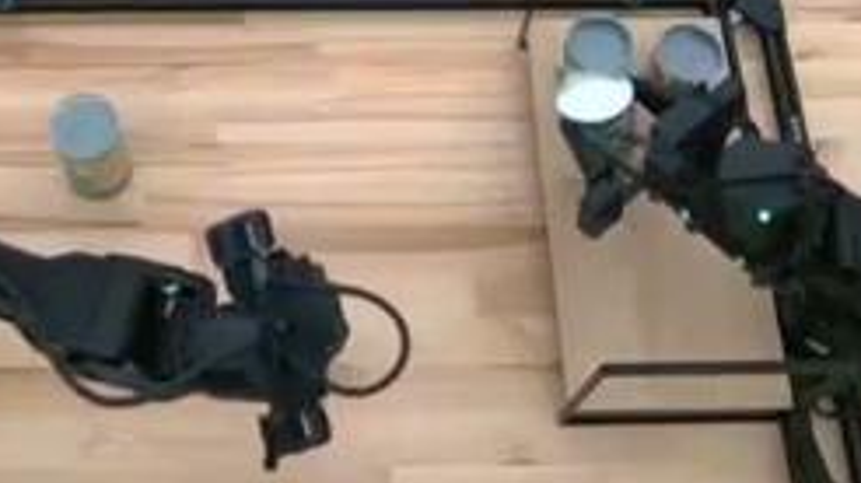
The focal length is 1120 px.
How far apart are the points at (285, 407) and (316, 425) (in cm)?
2.7
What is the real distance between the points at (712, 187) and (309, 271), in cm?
35.4
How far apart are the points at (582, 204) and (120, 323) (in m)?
0.418
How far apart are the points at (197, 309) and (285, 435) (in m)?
0.152
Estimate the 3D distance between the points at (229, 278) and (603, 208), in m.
0.313
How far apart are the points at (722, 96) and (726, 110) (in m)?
0.012
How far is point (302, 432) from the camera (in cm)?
80.8
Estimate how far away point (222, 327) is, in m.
0.700
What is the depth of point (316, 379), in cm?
83.8
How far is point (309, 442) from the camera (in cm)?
80.7
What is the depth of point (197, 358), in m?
0.715
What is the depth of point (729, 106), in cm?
94.2
